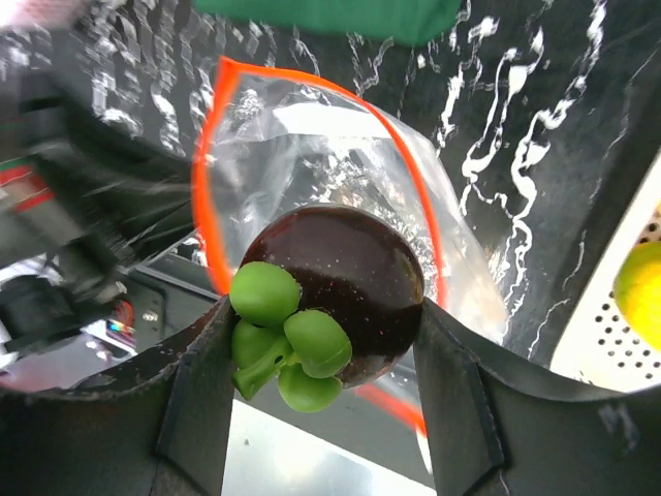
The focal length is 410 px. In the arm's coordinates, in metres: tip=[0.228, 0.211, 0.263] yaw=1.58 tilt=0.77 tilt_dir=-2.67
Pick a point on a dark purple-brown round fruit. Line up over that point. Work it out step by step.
Dark purple-brown round fruit: pixel (346, 274)
Spot straight below the gripper: (329, 305)
Gap right in the image ≈ 0.013 m
Gap up in the image ≈ 0.017 m
Image right, in the arm's axes = (cos(yaw), sin(yaw)) = (cos(1.58), sin(1.58)) = (-0.009, 1.000)
Image up, in the arm's axes = (-sin(yaw), cos(yaw)) = (-1.000, -0.009)
Move = gap right × image right + gap up × image up = 0.013 × (-0.009, 1.000) + 0.017 × (-1.000, -0.009) = (-0.017, 0.013) m
New position = tip + move = (0.228, 0.211) + (-0.017, 0.013) = (0.211, 0.224) m
Length of the move = √((-0.017)² + 0.013²) = 0.021 m
Lined up before moving (within 0.02 m)? 0.021 ≥ 0.02, so no
